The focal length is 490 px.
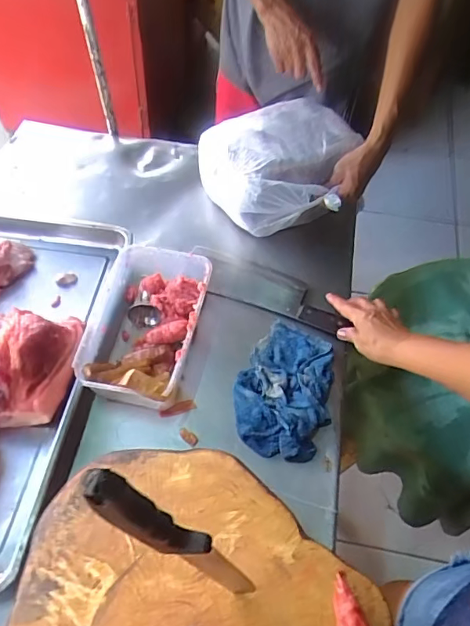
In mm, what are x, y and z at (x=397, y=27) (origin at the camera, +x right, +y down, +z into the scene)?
(277, -486, 833)

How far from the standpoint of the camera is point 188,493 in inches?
23.23

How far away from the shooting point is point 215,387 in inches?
30.05

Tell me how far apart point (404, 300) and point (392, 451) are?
291 millimetres

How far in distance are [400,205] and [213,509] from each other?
67.37 inches

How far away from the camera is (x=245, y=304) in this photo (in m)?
0.84

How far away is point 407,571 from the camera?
47.42 inches

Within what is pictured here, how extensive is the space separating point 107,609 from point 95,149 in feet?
2.82

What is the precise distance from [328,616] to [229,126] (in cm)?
76.9

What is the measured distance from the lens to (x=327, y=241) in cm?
92.0

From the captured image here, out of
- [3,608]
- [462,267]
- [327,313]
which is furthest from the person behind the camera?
[462,267]

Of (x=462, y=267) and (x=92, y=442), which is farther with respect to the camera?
(x=462, y=267)

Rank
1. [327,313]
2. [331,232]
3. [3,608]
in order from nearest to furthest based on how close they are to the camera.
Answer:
[3,608]
[327,313]
[331,232]

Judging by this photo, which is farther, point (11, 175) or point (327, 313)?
point (11, 175)

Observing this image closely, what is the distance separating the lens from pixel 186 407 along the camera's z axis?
0.74 metres

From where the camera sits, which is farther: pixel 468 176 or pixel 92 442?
pixel 468 176

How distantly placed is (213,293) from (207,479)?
34.2cm

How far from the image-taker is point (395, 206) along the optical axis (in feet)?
6.54

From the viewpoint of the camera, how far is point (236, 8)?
3.349ft

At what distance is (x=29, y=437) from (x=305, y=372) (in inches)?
17.21

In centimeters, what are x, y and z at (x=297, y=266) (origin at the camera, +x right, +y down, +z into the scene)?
(11.2, -8.4, 87.8)

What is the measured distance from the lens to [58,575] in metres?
0.54

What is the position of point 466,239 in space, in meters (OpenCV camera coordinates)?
(0.899, -0.287, 1.898)
